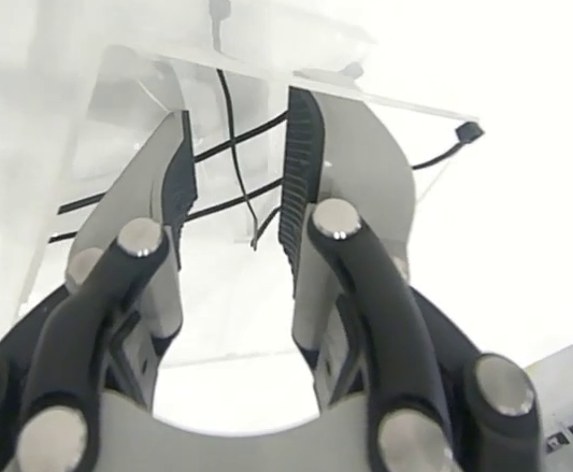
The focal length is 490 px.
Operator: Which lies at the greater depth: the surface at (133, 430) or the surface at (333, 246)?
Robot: The surface at (333, 246)
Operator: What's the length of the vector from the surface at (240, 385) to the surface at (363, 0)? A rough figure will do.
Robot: 22 cm
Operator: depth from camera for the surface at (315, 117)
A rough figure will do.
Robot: 10 cm
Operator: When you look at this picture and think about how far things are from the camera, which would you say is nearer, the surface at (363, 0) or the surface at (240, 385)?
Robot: The surface at (363, 0)
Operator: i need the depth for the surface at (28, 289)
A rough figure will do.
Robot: 16 cm
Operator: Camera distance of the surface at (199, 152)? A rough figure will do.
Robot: 15 cm
